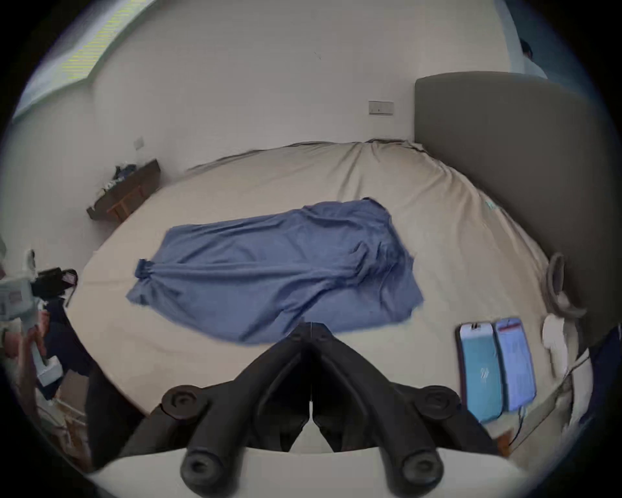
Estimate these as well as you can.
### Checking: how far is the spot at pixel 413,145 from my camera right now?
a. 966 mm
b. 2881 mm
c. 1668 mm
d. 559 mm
a

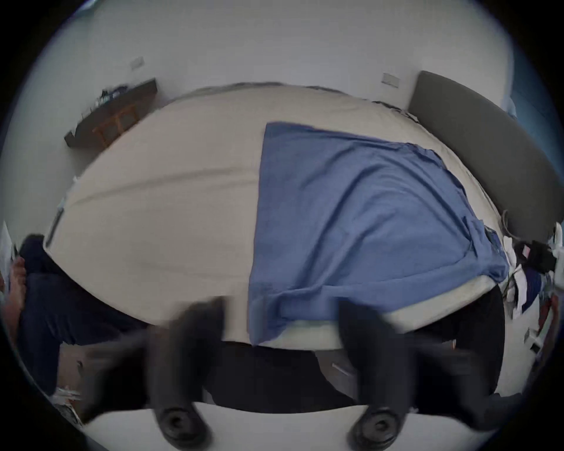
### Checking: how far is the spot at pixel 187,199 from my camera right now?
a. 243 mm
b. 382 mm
a

